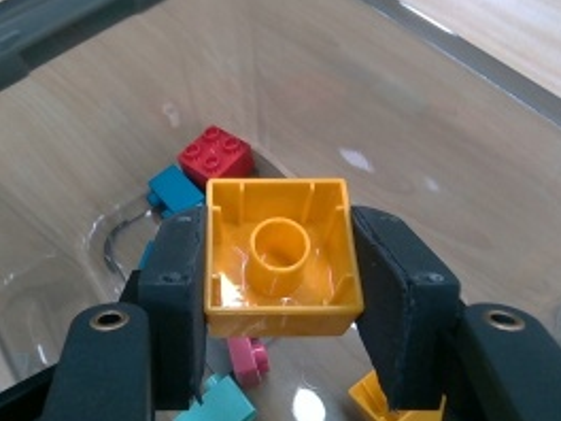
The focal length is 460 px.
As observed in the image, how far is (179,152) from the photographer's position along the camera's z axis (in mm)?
279

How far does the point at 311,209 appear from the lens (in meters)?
0.121

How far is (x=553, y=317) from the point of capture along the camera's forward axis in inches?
6.64

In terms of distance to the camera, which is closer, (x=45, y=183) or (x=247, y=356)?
(x=247, y=356)

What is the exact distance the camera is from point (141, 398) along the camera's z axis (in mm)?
53

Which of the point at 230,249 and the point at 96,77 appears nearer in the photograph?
the point at 230,249

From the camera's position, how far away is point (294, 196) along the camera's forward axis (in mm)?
118

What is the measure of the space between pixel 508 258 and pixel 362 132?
78 mm

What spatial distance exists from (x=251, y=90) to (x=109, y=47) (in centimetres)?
7.9

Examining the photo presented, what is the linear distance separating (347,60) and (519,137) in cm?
7.3

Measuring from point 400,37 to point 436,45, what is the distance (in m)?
0.014

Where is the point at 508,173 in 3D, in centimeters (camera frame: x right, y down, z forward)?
(7.5, -1.2, 15.9)

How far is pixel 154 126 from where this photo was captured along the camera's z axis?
25.6 cm

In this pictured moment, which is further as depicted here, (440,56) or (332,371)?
(332,371)

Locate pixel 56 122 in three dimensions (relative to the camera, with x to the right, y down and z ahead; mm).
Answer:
(-108, -42, 213)

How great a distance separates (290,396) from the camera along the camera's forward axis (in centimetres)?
21.7

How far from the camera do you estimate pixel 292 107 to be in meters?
0.239

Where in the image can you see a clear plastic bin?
(451, 164)

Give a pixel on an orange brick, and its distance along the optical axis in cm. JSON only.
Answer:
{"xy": [281, 256], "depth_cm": 11.6}
